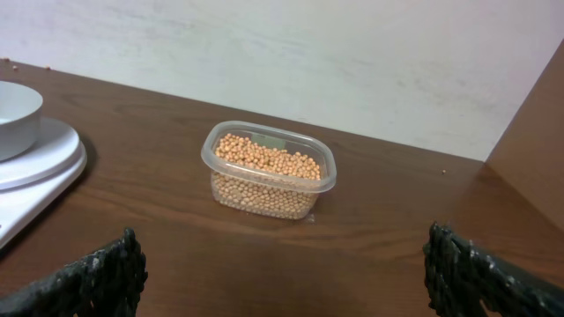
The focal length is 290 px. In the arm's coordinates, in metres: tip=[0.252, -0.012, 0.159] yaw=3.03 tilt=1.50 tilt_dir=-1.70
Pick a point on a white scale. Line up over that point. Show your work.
White scale: at (38, 173)
Going straight down, the gripper lands: below the image
Gap right in the image ≈ -0.217 m
Gap up in the image ≈ 0.167 m
Image right, in the arm's axes = (cos(yaw), sin(yaw)) = (cos(3.03), sin(3.03)) = (-0.994, 0.111)
Image up, in the arm's axes = (-sin(yaw), cos(yaw)) = (-0.111, -0.994)
Move = gap right · image right + gap up · image up = -0.217 · (-0.994, 0.111) + 0.167 · (-0.111, -0.994) = (0.197, -0.190) m
Goal = tip + move = (0.252, -0.012) + (0.197, -0.190) = (0.449, -0.202) m
Distance to move = √(0.197² + (-0.190)²) = 0.274 m
Lined up before the move (within 0.02 m)? 0.274 ≥ 0.02, so no
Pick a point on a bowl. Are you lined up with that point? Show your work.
Bowl: at (20, 98)
Going straight down, the gripper lands: below the image
Gap right in the image ≈ -0.270 m
Gap up in the image ≈ 0.227 m
Image right, in the arm's axes = (cos(yaw), sin(yaw)) = (cos(3.03), sin(3.03)) = (-0.994, 0.111)
Image up, in the arm's axes = (-sin(yaw), cos(yaw)) = (-0.111, -0.994)
Move = gap right · image right + gap up · image up = -0.270 · (-0.994, 0.111) + 0.227 · (-0.111, -0.994) = (0.243, -0.256) m
Goal = tip + move = (0.252, -0.012) + (0.243, -0.256) = (0.495, -0.268) m
Distance to move = √(0.243² + (-0.256)²) = 0.353 m
Lined up (within 0.02 m)? 0.353 ≥ 0.02, so no
